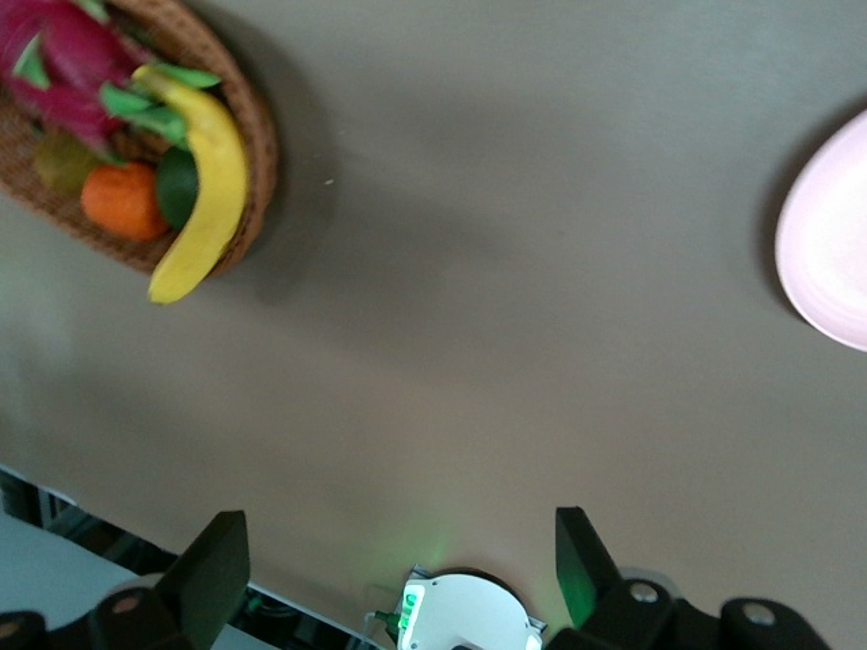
How far should I advance the hand so its fingertips are level with the pink plate at column 822, row 220? Use metres. Reply in plain English. Along the tool axis, the pink plate at column 822, row 220 sits beyond the tool tip by 0.228 m.
Are the gripper fingertips closer than 0.5 m to the long yellow banana at column 214, row 141? Return a boolean. true
left/right + up/down from the gripper's centerline to the pink plate at column 822, row 220
Use metres. Reply in plain English. Relative to where the gripper currently aims, the pink plate at column 822, row 220 lies 0.295 m right and 0.112 m up.
